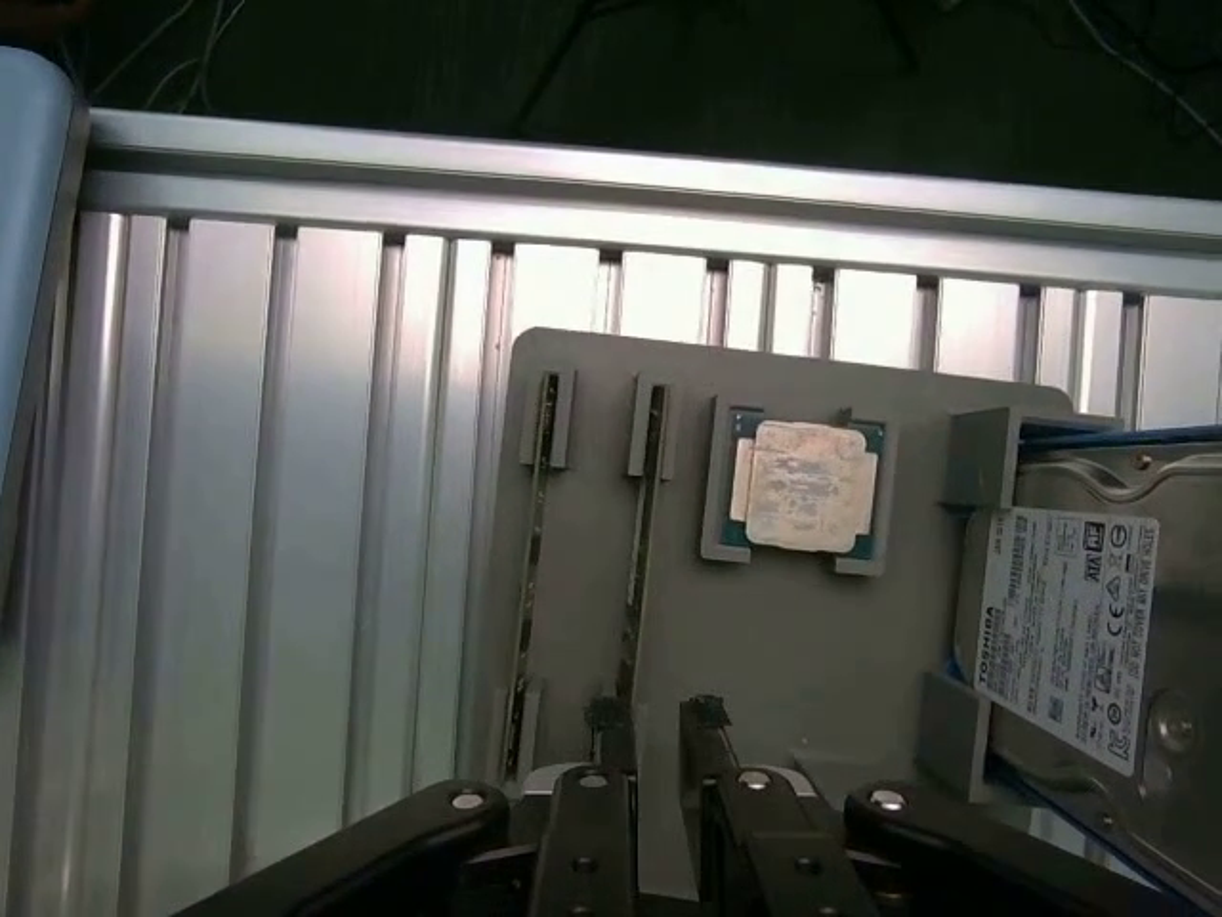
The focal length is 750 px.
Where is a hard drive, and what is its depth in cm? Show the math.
Location: (1081, 631)
Endpoints: (1088, 438), (1088, 830)
Size in pixels = 830 - 438 = 392 px
True size ≈ 10.5 cm
Distance from the camera = focal length · true size / size in pixels = 750 · 10.5 / 392 = 20.1 cm
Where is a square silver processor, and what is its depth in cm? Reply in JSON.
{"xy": [800, 488], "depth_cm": 25.8}
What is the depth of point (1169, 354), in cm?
28.3
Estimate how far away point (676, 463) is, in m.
0.268
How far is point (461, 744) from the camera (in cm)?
27.3
